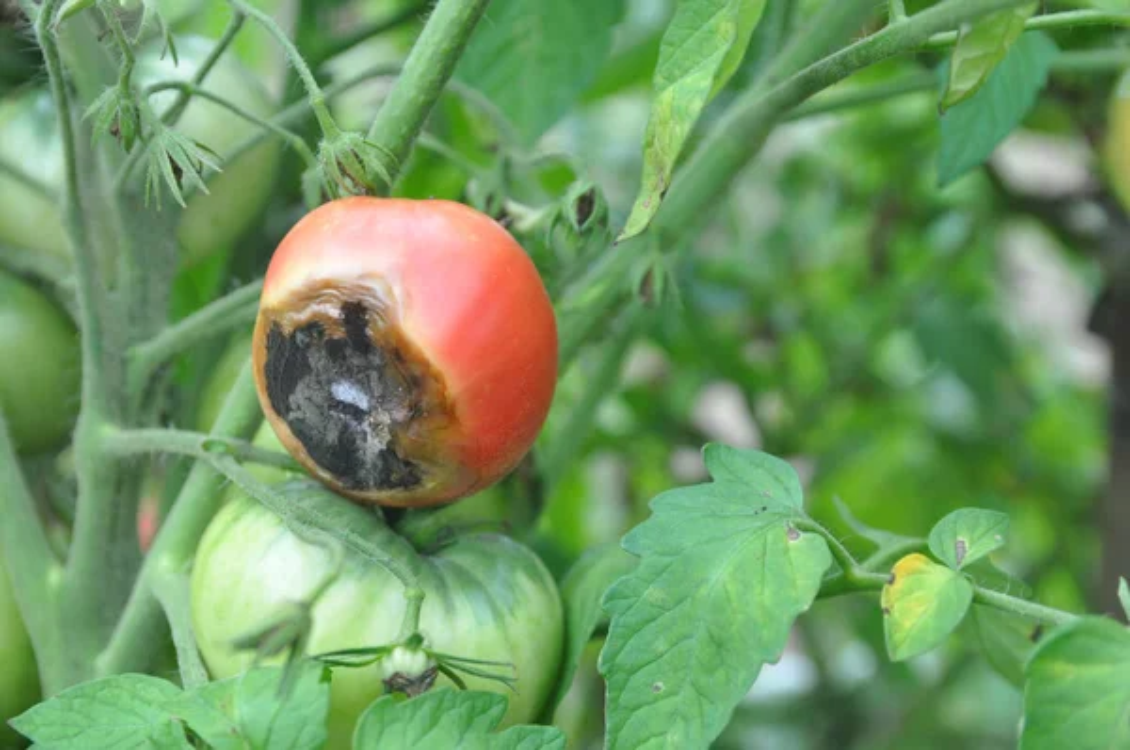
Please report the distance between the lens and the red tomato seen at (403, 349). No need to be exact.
45 cm
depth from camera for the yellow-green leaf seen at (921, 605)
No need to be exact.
43 cm
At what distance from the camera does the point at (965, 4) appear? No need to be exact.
42 cm
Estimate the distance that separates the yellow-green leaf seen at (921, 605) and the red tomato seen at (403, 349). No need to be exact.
13 cm
